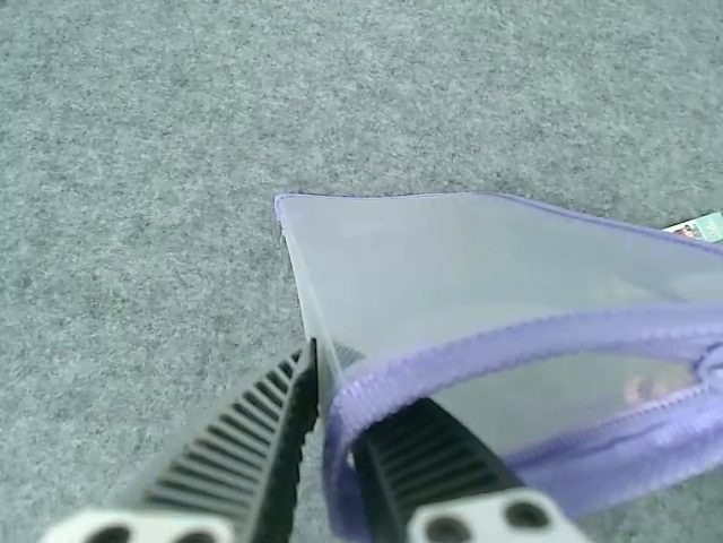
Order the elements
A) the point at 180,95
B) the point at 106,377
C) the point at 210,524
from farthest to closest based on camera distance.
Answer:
the point at 180,95 > the point at 106,377 > the point at 210,524

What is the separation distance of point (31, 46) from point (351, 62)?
7.84 inches

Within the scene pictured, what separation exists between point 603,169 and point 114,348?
0.301 metres

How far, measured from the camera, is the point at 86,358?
0.265 metres

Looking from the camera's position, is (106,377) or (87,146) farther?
(87,146)

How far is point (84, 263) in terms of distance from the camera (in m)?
0.279

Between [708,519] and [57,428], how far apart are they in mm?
335

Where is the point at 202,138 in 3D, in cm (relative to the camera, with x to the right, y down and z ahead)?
(-9.3, -7.9, 30.4)

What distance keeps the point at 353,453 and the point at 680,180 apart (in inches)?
12.05

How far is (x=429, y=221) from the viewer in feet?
0.886

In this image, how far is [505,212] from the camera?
28.7 centimetres

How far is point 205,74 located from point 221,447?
0.281 m

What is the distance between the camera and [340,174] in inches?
11.96

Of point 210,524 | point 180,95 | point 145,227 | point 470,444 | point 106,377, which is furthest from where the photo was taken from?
point 180,95

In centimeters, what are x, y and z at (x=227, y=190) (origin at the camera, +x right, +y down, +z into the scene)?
(-7.6, -4.7, 29.6)

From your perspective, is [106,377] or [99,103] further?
[99,103]

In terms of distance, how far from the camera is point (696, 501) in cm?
26.4

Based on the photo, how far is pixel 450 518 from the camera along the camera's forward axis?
7.4cm

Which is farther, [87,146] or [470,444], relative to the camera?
[87,146]

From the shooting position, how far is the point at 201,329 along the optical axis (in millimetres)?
273

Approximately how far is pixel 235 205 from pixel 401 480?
233 mm

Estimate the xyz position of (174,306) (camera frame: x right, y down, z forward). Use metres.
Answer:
(-0.100, 0.019, 0.275)

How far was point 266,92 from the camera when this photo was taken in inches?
12.43
